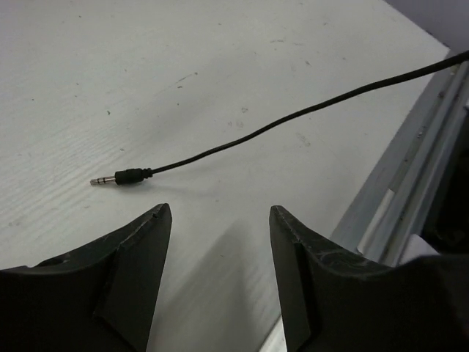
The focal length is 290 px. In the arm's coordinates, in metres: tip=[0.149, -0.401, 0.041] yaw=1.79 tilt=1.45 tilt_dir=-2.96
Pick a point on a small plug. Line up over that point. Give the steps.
Small plug: at (130, 176)
Where the gripper would land: (207, 228)
Error right in the picture ≈ -0.048 m
Error up in the picture ≈ 0.024 m
Picture right, in the arm's axes = (cos(yaw), sin(yaw)) = (cos(1.79), sin(1.79)) = (-0.217, 0.976)
Picture up, in the arm's axes = (-sin(yaw), cos(yaw)) = (-0.976, -0.217)
Move = error right × picture right + error up × picture up = -0.048 × (-0.217, 0.976) + 0.024 × (-0.976, -0.217) = (-0.013, -0.052) m
New position = tip + move = (0.149, -0.401) + (-0.013, -0.052) = (0.136, -0.453) m
Distance to move = √((-0.013)² + (-0.052)²) = 0.054 m
Lined up to begin with (within 0.02 m)? 0.054 ≥ 0.02, so no
